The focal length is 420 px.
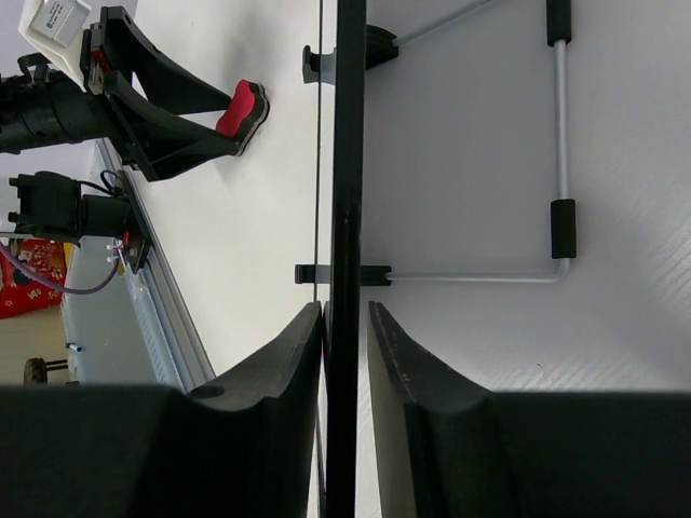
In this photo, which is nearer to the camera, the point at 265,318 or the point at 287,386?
the point at 287,386

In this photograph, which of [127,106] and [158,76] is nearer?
[127,106]

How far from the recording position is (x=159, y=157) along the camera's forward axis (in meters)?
0.369

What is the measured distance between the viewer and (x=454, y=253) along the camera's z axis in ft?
0.766

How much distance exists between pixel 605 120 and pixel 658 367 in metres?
0.105

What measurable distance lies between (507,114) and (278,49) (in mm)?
246

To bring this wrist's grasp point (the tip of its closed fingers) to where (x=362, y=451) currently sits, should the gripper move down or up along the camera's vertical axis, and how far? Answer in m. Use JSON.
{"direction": "down", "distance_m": 0.107}

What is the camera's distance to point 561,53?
193 millimetres

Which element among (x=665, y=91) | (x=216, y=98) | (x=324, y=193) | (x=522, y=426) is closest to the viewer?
(x=522, y=426)

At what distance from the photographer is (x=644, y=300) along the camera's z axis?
169 millimetres

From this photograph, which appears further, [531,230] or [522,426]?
[531,230]

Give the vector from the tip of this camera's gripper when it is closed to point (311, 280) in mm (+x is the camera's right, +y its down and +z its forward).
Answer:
(-22, -7, 135)

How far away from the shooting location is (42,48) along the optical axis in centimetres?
28.1

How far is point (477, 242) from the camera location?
223 millimetres

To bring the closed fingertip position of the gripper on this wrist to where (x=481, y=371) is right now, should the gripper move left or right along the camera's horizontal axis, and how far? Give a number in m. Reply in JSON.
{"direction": "right", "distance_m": 0.072}

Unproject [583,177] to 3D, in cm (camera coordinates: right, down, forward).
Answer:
(10.6, -3.9, 18.6)

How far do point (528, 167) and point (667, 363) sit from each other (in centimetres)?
10.2

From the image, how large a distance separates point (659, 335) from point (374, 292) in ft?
0.506

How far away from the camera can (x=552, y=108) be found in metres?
0.197

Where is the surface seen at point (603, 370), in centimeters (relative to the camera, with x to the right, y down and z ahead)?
(10.9, 4.5, 17.8)

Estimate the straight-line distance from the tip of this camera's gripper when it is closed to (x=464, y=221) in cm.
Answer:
11.1

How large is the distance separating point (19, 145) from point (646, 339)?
452mm

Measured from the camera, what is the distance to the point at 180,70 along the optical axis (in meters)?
0.387

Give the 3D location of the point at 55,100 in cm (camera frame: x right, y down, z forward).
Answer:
(-23.1, -13.0, 33.0)

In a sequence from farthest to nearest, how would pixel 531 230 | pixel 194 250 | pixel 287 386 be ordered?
pixel 194 250 → pixel 531 230 → pixel 287 386

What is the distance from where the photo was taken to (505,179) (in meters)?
0.213

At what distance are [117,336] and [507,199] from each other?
2.324 feet
